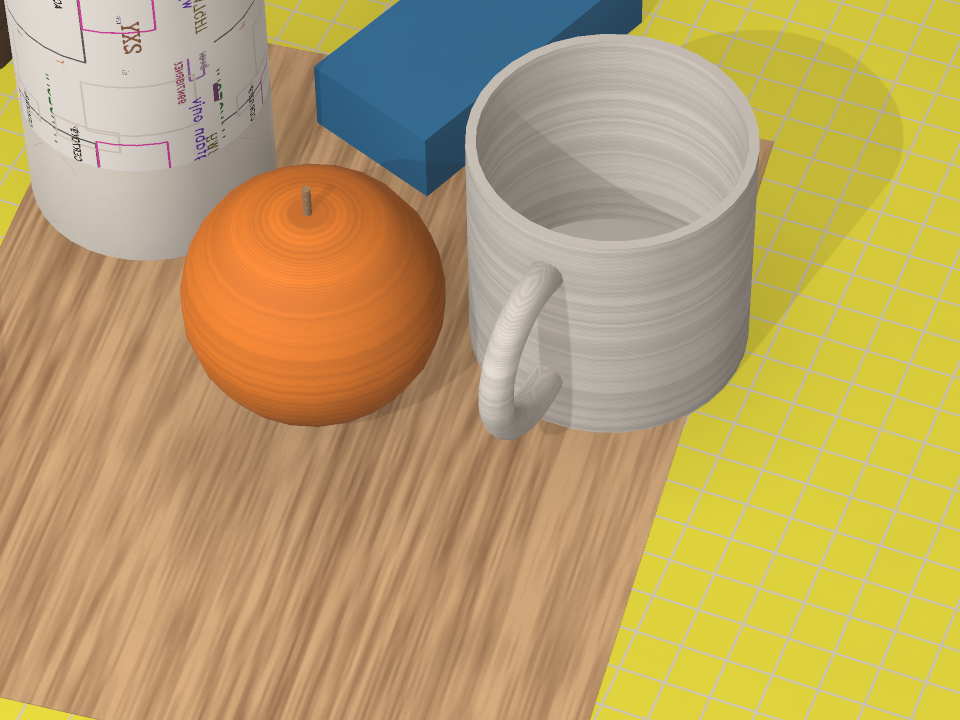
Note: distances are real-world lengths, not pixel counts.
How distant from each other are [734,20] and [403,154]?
0.412 ft

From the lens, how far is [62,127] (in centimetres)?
118.3

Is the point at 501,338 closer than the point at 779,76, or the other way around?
the point at 501,338

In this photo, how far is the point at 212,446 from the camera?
1172 millimetres

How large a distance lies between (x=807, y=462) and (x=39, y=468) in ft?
0.73

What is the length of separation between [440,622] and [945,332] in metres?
0.18

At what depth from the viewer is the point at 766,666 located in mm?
1119

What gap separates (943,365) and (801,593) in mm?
95

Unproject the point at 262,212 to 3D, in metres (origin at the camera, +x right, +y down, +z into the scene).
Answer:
(-0.062, -0.042, 1.137)

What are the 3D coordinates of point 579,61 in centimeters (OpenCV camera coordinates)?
(2.9, -8.7, 116.8)

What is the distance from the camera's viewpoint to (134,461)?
1169 millimetres

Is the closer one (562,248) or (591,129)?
(562,248)

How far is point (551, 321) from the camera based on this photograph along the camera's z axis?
3.742 ft

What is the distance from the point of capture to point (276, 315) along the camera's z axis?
1.13 meters

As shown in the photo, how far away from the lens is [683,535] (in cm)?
114.9

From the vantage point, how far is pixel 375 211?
3.741ft
